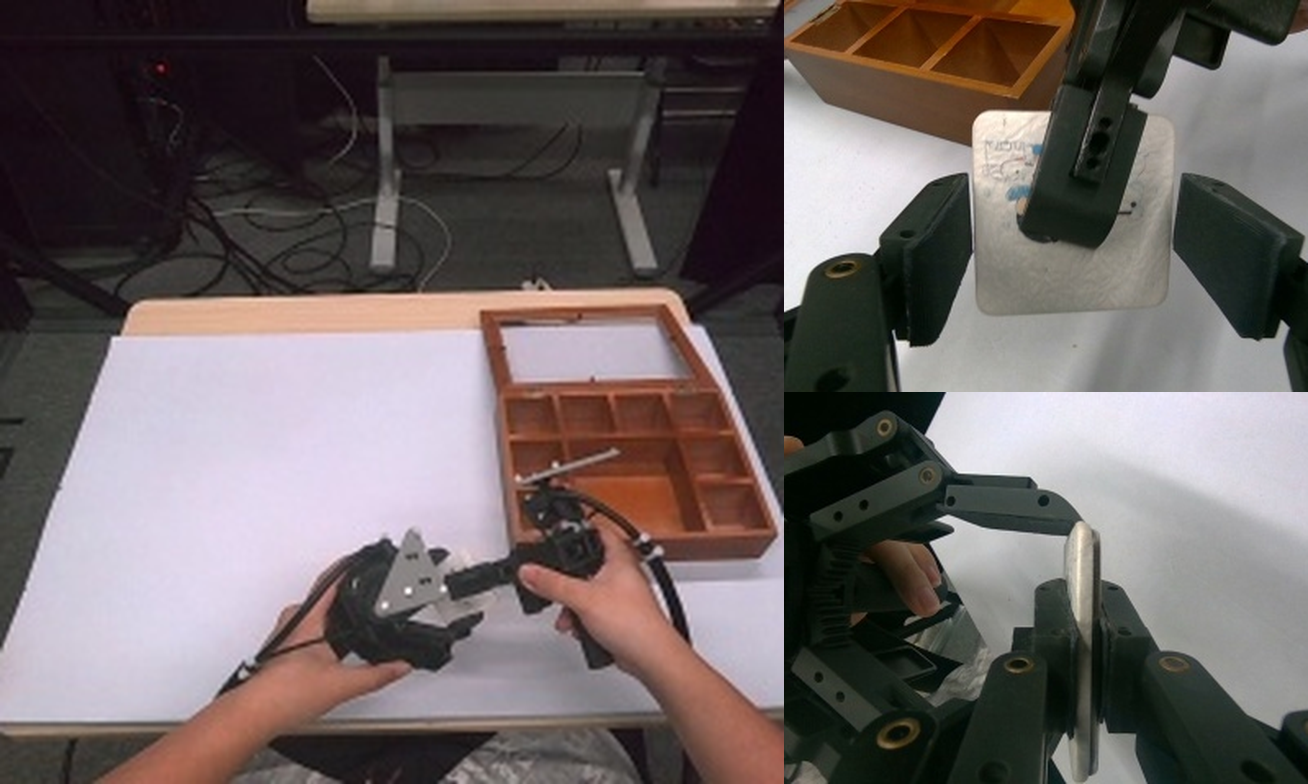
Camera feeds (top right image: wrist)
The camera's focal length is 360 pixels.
Work out whether point <1194, 121> or the metal plate near <1072, 280> is the more distant one.
Answer: point <1194, 121>
Checking: how far is point <902, 28> from my camera right now, in cm? No need to be exact.
Answer: 25
From this vantage point, how far off is point <1122, 110>, in cm? No need to be exact.
Answer: 9
the camera and point <1048, 70> more than 11 centimeters apart? (yes/no)
Answer: yes
